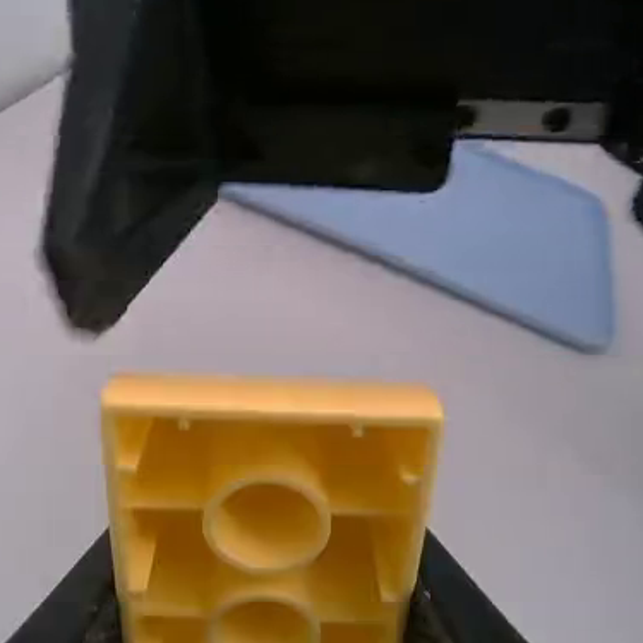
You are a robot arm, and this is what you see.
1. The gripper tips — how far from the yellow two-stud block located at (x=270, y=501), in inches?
approximately 0.9 in
